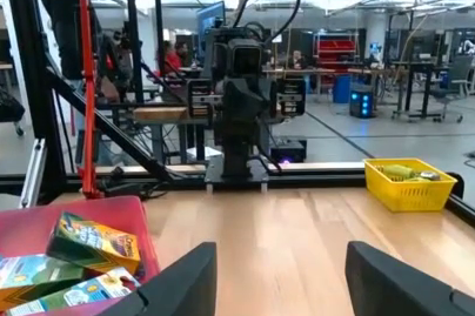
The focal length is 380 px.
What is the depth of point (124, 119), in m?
2.084
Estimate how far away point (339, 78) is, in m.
5.418
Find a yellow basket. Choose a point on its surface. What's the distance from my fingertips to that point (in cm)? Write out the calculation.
Where the fingertips would meet: pixel (287, 261), depth: about 10.9 cm
Yellow basket: pixel (410, 181), depth: about 62.4 cm
Forward = object depth - fingertip depth = 62.4 - 10.9 = 51.5 cm
Right of the fingertips: about 25.2 cm
Down from the fingertips: about -4.3 cm
Distance = sqrt(forward^2 + right^2 + down^2) = sqrt(51.5^2 + 25.2^2 + (-4.3)^2) = 57.5 cm
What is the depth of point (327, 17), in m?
4.998
